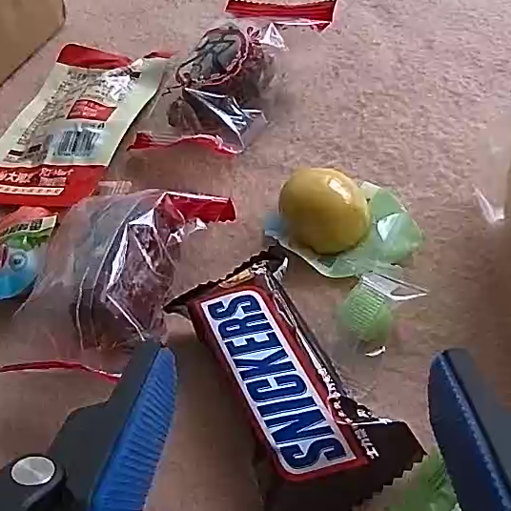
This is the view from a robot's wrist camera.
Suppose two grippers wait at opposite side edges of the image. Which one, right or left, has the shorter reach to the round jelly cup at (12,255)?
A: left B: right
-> A
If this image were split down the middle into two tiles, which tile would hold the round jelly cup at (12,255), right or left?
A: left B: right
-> A
